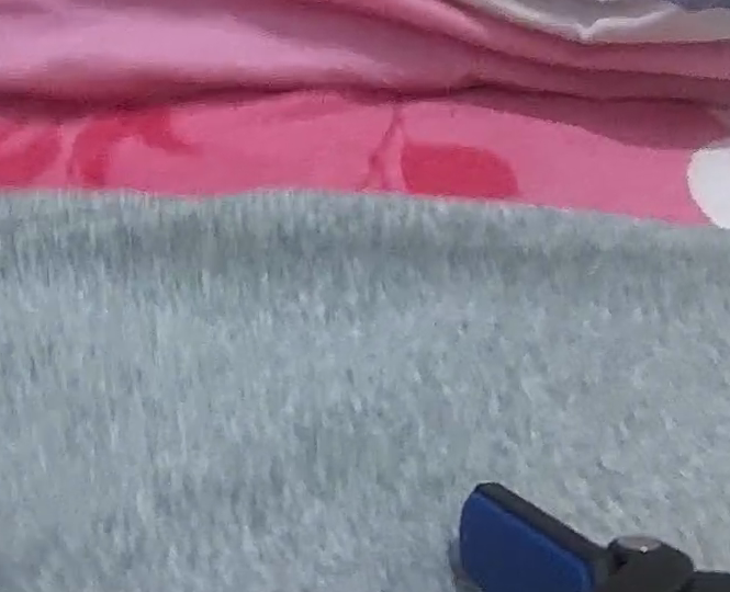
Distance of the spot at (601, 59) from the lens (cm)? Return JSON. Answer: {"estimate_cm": 33.7}
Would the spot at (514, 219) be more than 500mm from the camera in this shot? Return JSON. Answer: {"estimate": false}
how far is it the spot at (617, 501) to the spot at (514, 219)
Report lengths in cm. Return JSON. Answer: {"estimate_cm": 9.4}
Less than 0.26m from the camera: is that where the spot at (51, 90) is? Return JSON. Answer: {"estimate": false}
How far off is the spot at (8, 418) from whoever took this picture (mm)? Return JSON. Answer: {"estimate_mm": 180}
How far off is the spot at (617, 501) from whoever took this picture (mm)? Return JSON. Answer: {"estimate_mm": 173}
